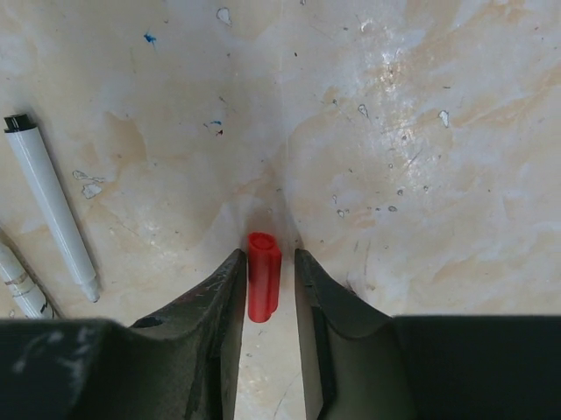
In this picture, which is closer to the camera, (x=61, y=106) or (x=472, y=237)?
(x=61, y=106)

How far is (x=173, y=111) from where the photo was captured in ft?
0.407

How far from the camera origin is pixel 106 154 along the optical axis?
0.429ft

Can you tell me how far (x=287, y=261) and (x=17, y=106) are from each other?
0.390 feet

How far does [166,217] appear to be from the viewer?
143 millimetres

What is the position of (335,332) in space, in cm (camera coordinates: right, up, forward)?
(1.1, -2.3, 6.7)

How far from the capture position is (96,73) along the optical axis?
4.66 inches

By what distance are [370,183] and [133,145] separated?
9.2cm

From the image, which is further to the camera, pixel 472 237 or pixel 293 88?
pixel 472 237

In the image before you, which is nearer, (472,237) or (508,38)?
(508,38)

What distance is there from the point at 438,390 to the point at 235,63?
0.373 ft

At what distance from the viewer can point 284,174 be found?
0.441 feet

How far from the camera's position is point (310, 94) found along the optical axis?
0.399ft

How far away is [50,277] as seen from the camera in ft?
0.513

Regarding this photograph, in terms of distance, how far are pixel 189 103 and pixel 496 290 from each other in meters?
0.158

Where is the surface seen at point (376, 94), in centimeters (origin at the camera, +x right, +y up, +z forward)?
(3.4, 4.2, 12.1)

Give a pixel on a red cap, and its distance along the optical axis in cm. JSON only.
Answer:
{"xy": [263, 284], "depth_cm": 14.5}

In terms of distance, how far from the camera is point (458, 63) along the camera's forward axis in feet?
0.383
